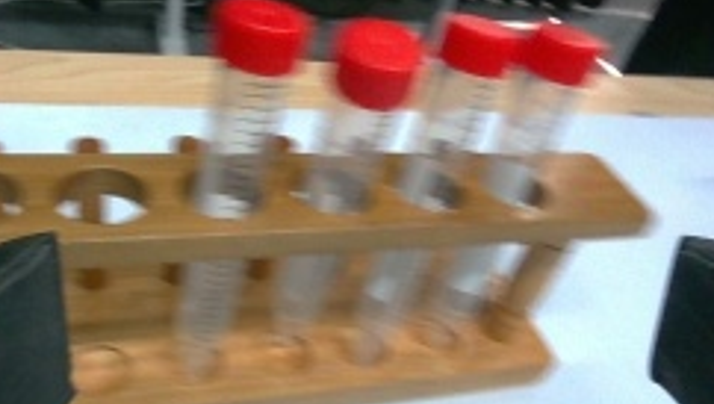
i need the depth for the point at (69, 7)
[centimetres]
173.8cm
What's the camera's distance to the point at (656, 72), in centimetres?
155.1cm
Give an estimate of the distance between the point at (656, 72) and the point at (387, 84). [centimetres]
158.7cm
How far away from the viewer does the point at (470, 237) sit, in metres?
0.185m
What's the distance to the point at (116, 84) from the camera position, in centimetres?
38.6cm
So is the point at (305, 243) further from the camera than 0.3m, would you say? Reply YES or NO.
NO
